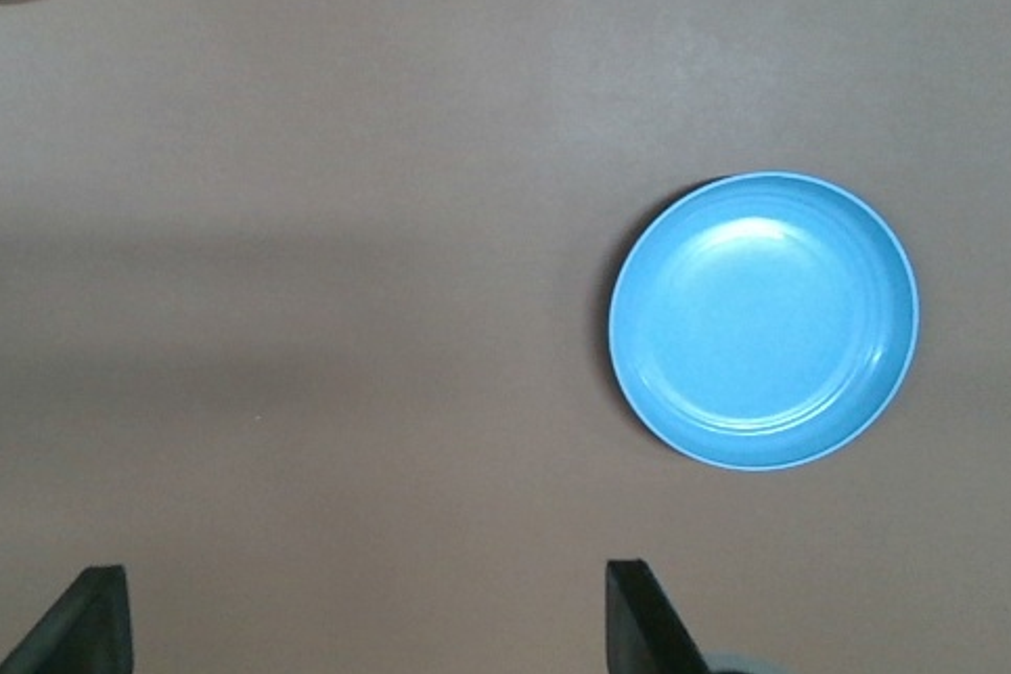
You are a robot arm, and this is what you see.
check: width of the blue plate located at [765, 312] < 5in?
No
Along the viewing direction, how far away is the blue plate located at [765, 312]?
536mm.
